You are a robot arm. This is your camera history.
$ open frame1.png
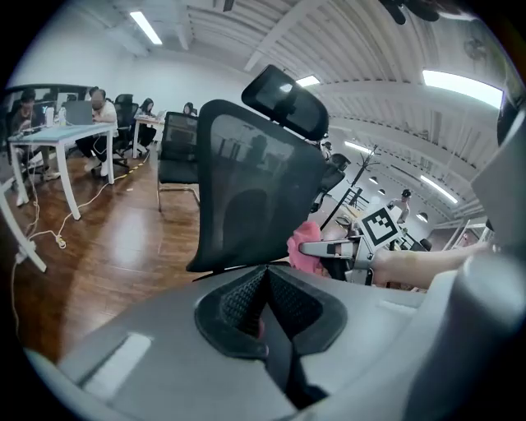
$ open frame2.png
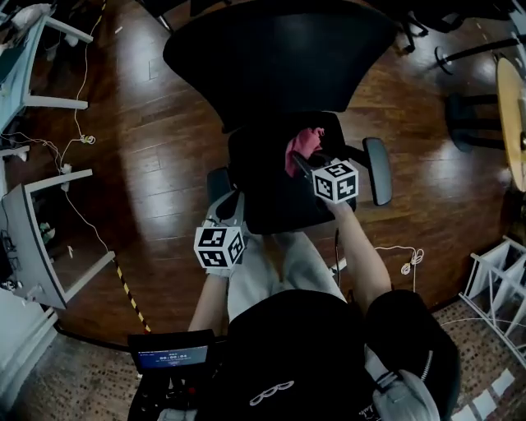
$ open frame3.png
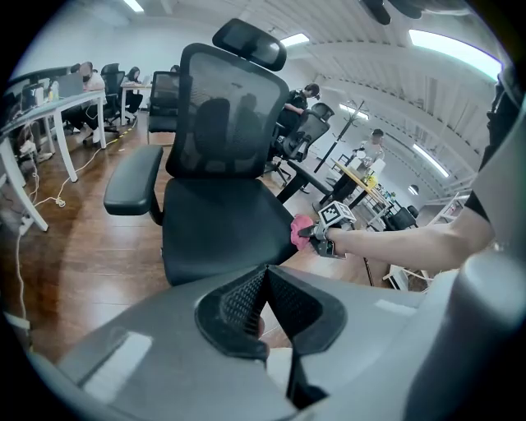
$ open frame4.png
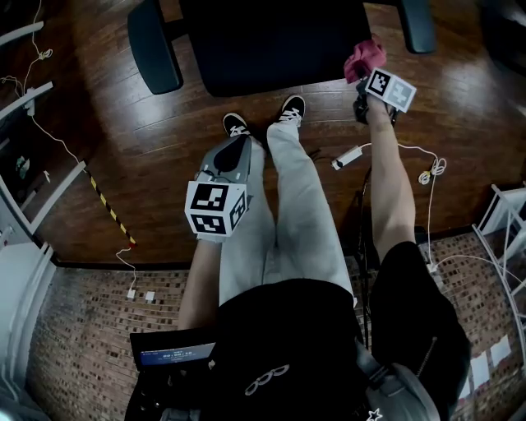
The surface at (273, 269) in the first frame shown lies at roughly 97 millimeters from the camera.
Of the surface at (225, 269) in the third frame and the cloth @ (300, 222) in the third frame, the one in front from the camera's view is the surface at (225, 269) in the third frame.
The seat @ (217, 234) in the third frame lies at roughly 353 millimeters from the camera.
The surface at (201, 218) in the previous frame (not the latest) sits 367 millimeters from the camera.
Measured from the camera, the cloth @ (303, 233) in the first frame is 272 millimeters away.
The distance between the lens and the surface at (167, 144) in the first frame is 1006 millimeters.
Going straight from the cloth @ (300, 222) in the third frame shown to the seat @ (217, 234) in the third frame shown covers 312 millimeters.
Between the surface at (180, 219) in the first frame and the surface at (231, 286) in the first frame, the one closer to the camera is the surface at (231, 286) in the first frame.
